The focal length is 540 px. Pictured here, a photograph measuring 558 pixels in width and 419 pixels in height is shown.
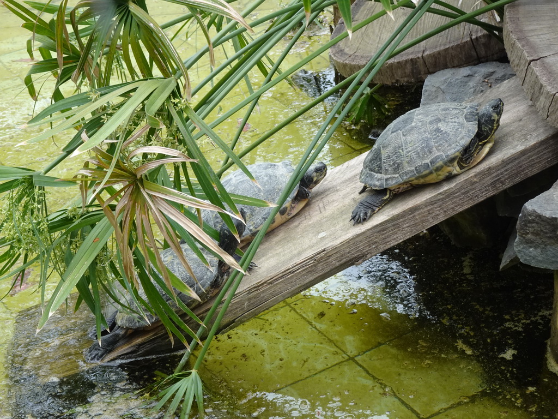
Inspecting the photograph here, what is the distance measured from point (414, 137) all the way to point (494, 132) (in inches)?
13.6

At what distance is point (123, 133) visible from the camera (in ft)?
4.74

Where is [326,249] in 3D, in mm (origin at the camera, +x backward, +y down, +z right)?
(-2193, 160, 191)

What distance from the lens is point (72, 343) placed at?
274cm

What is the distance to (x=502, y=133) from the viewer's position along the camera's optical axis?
235 centimetres

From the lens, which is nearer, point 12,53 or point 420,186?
point 420,186

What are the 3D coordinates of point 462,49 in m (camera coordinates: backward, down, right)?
(-3.15, -0.93, 1.07)

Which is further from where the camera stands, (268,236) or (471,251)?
(471,251)

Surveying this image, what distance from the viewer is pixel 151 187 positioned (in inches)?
56.6

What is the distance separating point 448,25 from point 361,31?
1.29m

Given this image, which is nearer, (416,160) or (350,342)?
(416,160)

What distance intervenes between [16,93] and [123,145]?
16.1 ft

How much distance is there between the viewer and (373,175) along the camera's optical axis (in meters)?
2.31

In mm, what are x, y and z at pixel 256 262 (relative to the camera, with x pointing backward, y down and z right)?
(-2363, 232, -99)

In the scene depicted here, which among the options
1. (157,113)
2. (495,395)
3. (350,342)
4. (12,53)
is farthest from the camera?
(12,53)

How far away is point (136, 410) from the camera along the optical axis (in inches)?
91.6

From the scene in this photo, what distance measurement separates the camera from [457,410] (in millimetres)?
2146

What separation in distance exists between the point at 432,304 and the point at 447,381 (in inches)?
20.2

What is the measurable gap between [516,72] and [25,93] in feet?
16.6

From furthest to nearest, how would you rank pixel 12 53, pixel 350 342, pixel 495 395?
pixel 12 53, pixel 350 342, pixel 495 395

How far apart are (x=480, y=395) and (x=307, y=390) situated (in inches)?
28.3

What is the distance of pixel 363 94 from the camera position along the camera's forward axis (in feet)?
13.2

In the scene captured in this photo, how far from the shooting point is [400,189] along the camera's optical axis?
7.54ft
